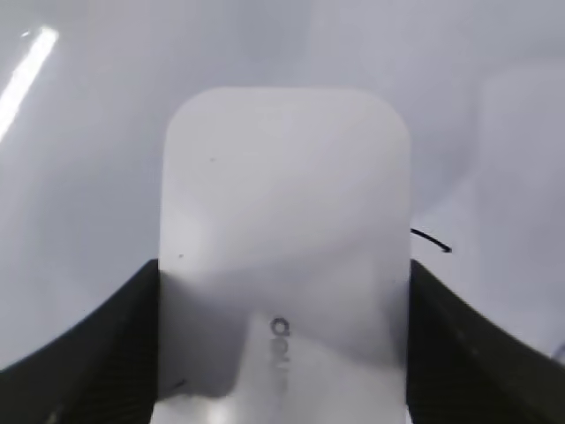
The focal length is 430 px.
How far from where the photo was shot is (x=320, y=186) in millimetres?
104

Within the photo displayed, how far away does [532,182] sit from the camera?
225 millimetres

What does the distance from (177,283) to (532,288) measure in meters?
0.21

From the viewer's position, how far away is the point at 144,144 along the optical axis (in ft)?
0.74

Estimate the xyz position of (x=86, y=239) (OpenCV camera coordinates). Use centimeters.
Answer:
(-10.7, 2.4, 23.6)

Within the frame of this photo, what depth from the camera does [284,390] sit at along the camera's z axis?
10.4cm

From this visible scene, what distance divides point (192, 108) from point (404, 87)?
0.469 feet

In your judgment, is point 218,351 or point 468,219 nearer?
point 218,351

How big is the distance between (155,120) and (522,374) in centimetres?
19.9

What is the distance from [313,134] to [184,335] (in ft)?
0.19

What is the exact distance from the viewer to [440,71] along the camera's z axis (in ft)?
0.71

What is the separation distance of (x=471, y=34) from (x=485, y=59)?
14 mm

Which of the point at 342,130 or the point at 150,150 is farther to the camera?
the point at 150,150

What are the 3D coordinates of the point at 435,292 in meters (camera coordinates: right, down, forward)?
(0.033, 0.021, 0.096)

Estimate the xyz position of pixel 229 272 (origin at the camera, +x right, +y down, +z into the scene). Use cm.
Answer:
(-1.3, 1.9, 10.5)

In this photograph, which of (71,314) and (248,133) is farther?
(71,314)

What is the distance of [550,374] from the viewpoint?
6.8 centimetres

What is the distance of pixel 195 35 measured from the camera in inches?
8.51

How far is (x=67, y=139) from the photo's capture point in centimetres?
22.8

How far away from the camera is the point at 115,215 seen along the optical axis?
234mm

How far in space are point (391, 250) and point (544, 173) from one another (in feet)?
0.54
